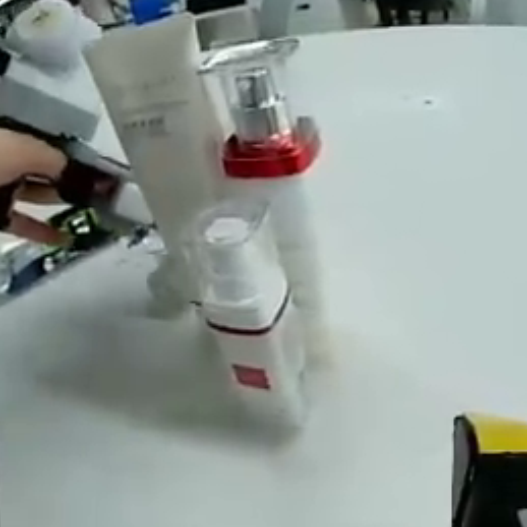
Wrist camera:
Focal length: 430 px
Give me the width of the small bottle seen at (249, 314), please. I need it in mm. Roughly is fine.
around 33 millimetres
Work out how far the small bottle seen at (249, 314) is from the camera's viewpoint. I need it in mm. Roughly is fine.
around 152 millimetres
